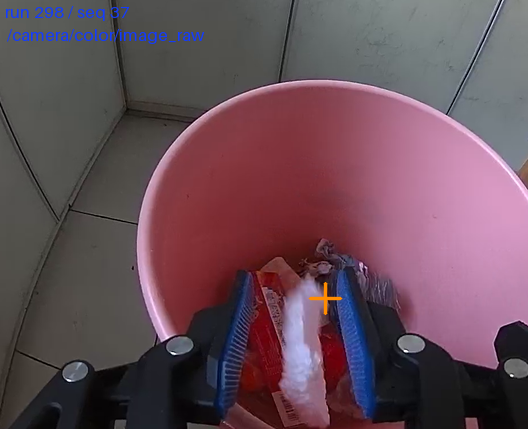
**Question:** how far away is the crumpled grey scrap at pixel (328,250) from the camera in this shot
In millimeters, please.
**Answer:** about 337 mm

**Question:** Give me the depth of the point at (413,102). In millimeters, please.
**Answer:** about 214 mm

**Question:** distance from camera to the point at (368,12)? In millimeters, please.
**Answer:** about 561 mm

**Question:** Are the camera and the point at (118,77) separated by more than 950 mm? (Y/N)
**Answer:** N

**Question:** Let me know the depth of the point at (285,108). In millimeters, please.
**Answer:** about 217 mm

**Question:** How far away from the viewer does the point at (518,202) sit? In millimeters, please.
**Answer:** about 177 mm

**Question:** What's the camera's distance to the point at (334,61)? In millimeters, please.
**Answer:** about 661 mm

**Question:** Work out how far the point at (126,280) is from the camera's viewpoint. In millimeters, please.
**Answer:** about 614 mm

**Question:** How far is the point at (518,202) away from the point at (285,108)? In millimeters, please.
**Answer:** about 160 mm

